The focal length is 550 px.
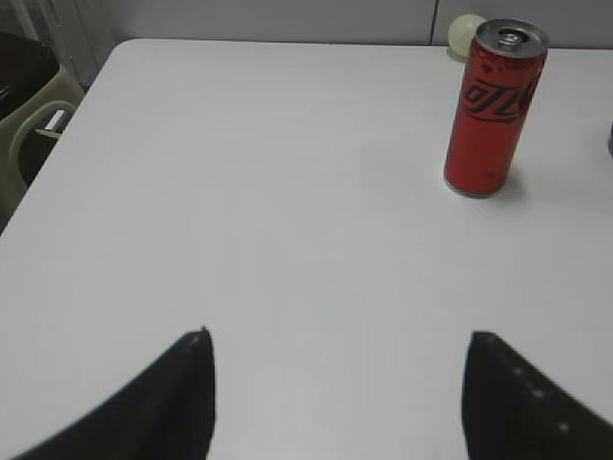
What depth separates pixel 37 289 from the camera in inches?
16.91

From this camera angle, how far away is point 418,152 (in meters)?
0.541

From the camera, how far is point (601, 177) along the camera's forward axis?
1.683ft

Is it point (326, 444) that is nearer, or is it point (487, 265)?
point (326, 444)

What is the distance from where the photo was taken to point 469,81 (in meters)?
0.432

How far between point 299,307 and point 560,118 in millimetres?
365

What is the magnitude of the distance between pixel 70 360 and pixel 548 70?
0.585 m

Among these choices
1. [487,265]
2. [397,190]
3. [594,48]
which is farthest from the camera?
[594,48]

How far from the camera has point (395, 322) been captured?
405 mm

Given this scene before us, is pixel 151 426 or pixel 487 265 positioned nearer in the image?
pixel 151 426

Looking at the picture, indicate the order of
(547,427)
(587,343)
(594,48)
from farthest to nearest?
(594,48)
(587,343)
(547,427)

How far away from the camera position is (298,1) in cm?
65.4

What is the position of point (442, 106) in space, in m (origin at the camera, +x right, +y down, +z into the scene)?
(0.148, -0.135, 0.595)

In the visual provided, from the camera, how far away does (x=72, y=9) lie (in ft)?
5.230

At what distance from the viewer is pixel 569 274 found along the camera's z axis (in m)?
0.433

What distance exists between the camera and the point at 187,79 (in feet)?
2.084

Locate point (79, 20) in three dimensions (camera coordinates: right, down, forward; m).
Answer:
(-0.649, -0.599, 1.619)

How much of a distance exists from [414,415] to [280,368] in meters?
0.094

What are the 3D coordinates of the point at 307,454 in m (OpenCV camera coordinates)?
(0.001, 0.138, 0.341)

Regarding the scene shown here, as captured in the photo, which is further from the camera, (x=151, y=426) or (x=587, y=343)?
(x=587, y=343)

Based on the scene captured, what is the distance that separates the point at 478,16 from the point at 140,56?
0.405 meters

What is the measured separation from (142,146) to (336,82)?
0.227 meters

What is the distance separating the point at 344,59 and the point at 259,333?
1.287 feet
